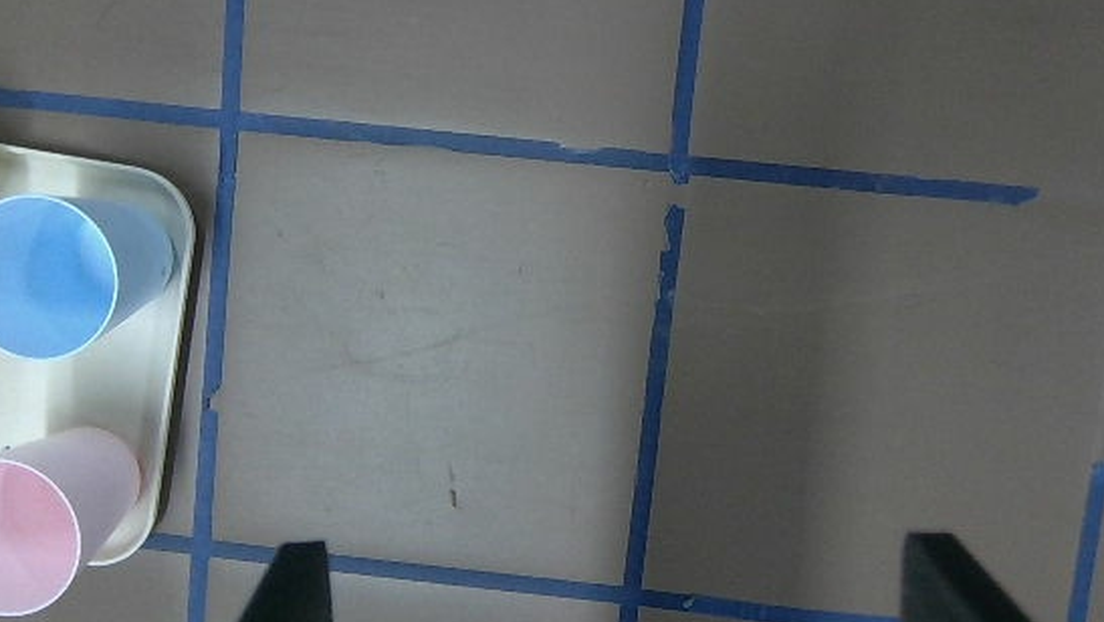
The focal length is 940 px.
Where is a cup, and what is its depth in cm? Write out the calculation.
Pixel: (15, 522)
Edges: (11, 451), (62, 593)
Span in the image = sqrt((62 - 11)^2 + (593 - 451)^2) = 151 px
True span ≈ 7.4 cm
Depth = focal length * true span / span in the image = 940 * 7.4 / 151 = 46.1 cm
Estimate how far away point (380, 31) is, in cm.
49.1
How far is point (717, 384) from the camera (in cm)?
50.2
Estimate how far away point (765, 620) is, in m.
0.513
